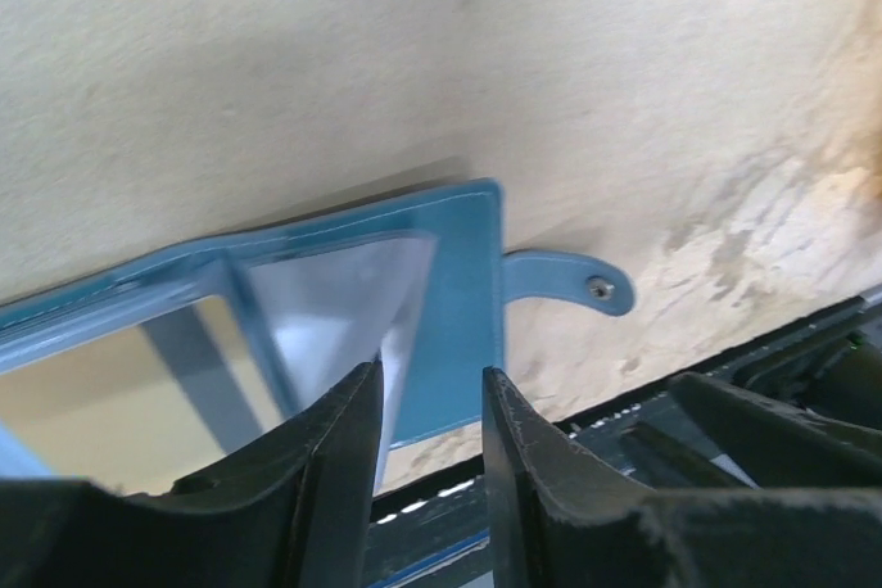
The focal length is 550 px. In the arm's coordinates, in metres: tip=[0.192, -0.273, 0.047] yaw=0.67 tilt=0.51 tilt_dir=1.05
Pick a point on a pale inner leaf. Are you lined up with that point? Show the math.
Pale inner leaf: at (331, 293)
Going straight down, the gripper lands at: (386, 307)
Error right in the picture ~ -0.016 m
Error up in the picture ~ 0.011 m
Picture right, in the arm's axes = (cos(yaw), sin(yaw)) = (cos(0.67), sin(0.67)) = (0.784, 0.621)
Picture up, in the arm's axes = (-sin(yaw), cos(yaw)) = (-0.621, 0.784)
Move = error right * picture right + error up * picture up = -0.016 * (0.784, 0.621) + 0.011 * (-0.621, 0.784) = (-0.019, -0.001) m
New position = tip + move = (0.192, -0.273) + (-0.019, -0.001) = (0.173, -0.274) m
Length of the move = sqrt((-0.019)**2 + (-0.001)**2) = 0.019 m
Lined up (within 0.02 m)? 0.019 < 0.02, so yes
